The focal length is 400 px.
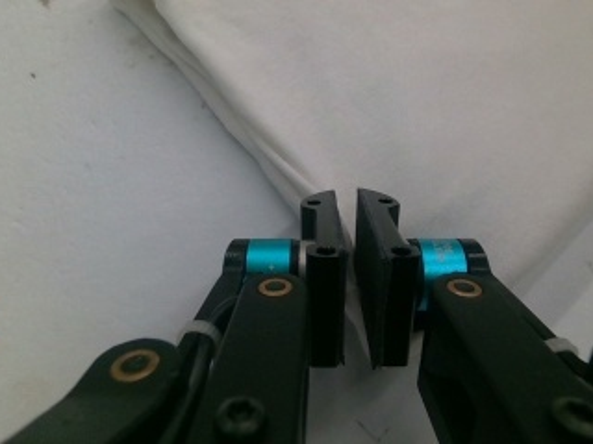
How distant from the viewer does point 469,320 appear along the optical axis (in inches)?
2.47

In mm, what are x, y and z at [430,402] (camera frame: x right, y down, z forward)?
(25, 34, 75)

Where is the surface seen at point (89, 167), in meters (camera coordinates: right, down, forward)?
(-0.066, -0.017, 0.130)

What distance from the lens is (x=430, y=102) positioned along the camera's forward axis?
0.130 m

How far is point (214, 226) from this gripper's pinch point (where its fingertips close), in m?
0.039

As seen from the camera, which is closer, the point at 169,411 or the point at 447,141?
the point at 169,411

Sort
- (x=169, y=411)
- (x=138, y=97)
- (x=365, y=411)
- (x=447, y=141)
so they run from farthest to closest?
(x=138, y=97), (x=447, y=141), (x=365, y=411), (x=169, y=411)

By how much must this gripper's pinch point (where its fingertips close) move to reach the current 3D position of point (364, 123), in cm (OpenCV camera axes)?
(0.7, -3.8, 1.1)

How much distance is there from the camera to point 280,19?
0.490 ft

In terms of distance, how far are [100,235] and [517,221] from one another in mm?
123

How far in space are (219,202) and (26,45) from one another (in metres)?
0.105

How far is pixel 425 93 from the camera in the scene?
132mm

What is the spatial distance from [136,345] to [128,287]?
53 millimetres

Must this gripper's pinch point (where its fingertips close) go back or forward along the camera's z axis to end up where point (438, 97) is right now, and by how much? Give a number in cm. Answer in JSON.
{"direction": "forward", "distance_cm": 1.8}

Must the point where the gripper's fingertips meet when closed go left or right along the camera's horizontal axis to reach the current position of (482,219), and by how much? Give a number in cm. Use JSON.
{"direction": "right", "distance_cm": 3.6}

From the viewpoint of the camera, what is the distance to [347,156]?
117 mm

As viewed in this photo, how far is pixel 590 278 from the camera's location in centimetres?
10.9

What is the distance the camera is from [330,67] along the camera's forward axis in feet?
0.454

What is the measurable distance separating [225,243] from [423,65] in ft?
0.301

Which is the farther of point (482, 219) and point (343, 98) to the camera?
point (343, 98)

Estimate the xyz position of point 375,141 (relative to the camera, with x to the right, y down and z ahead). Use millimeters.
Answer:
(24, -24, 120)

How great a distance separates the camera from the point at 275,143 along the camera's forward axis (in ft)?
0.379

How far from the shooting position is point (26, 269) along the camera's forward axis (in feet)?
0.378

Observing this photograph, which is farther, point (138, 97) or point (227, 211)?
point (138, 97)

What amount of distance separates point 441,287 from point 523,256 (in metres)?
0.056

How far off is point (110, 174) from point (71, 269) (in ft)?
0.104

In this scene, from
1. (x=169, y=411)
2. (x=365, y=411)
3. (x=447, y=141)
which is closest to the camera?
(x=169, y=411)
